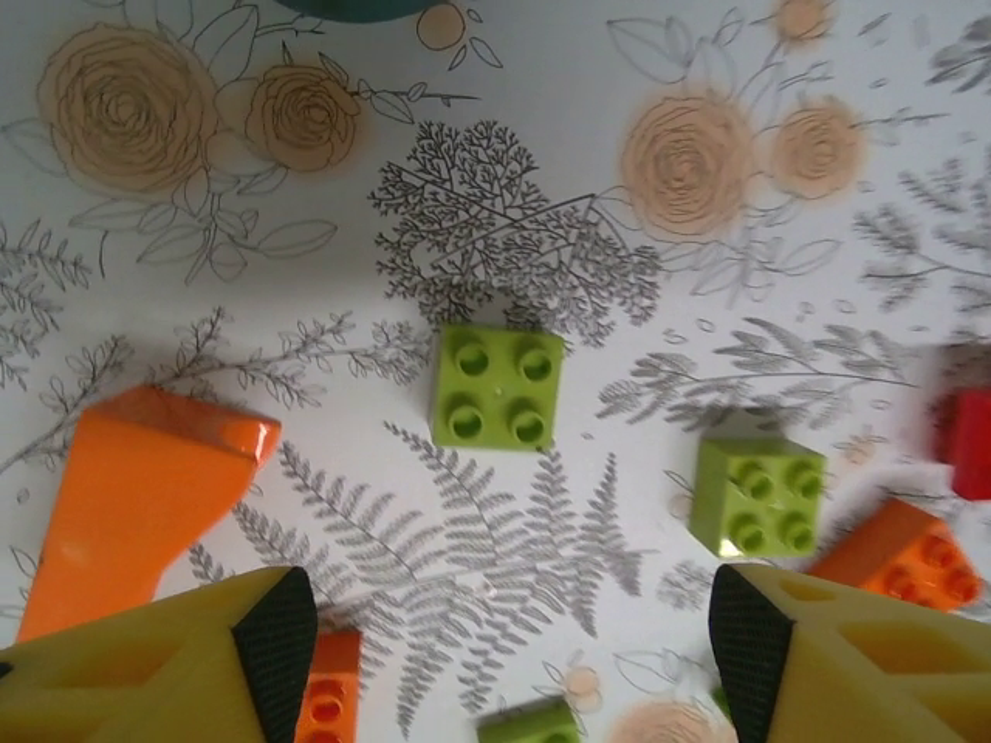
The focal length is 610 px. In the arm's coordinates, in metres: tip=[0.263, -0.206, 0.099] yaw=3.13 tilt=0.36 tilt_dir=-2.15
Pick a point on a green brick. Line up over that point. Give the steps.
Green brick: at (496, 386)
Where the gripper would land: (451, 449)
Offset right in the image ≈ 0.010 m
Offset up in the image ≈ 0.021 m
Image right, in the arm's axes = (cos(yaw), sin(yaw)) = (cos(3.13), sin(3.13)) = (-1.000, 0.012)
Image up, in the arm's axes = (-sin(yaw), cos(yaw)) = (-0.012, -1.000)
Move = offset right × image right + offset up × image up = 0.010 × (-1.000, 0.012) + 0.021 × (-0.012, -1.000) = (-0.010, -0.021) m
New position = tip + move = (0.263, -0.206) + (-0.010, -0.021) = (0.253, -0.227) m
Length of the move = √((-0.010)² + (-0.021)²) = 0.023 m
Lined up already (within 0.02 m)? 0.023 ≥ 0.02, so no
